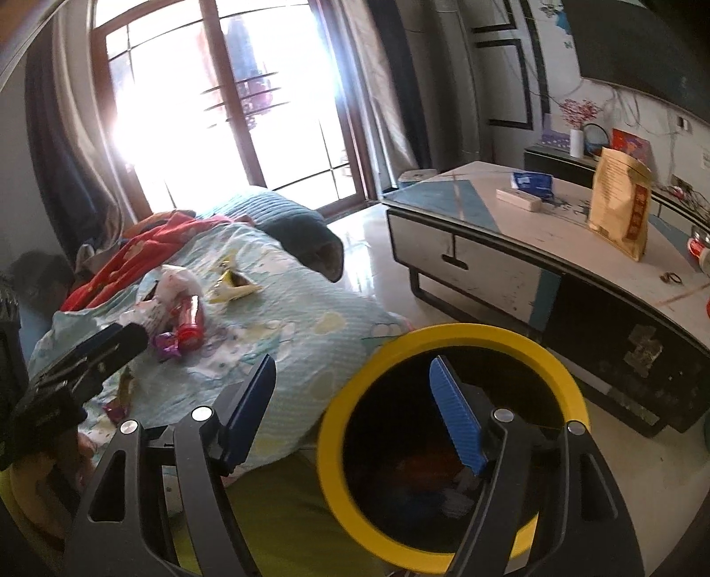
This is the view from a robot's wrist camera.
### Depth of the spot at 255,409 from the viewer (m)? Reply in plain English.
The camera is 0.091 m from the spot at 255,409.

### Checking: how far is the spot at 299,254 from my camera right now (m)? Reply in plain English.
0.913 m from the camera.

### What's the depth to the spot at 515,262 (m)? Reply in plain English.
Roughly 0.619 m from the viewpoint.

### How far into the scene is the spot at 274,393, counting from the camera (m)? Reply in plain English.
Looks like 0.226 m.

